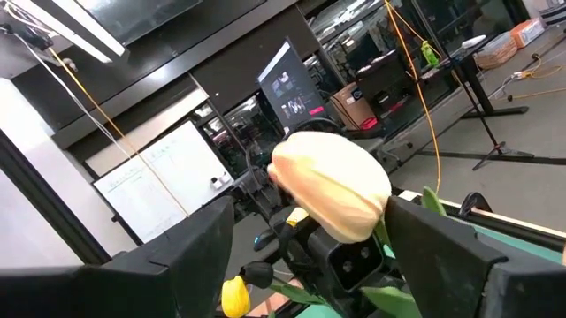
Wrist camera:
What's nearer the camera in this picture, point (359, 124) or point (248, 122)?

point (359, 124)

is point (76, 89) behind point (310, 91) depth-wise

yep

what is distance of point (507, 92) to the camera
Use metres. Leave out the unit.

3.24

